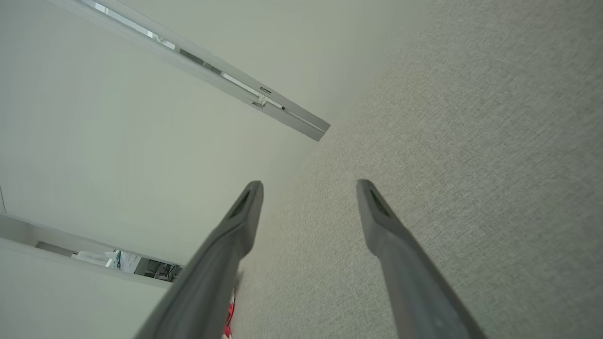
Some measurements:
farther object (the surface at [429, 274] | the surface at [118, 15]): the surface at [118, 15]
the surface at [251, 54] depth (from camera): 0.657 m
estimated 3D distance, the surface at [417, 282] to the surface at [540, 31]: 0.225 m
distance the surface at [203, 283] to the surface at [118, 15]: 0.823 m
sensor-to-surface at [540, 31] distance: 0.165 m
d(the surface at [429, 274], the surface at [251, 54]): 0.713 m
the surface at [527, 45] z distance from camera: 0.170 m
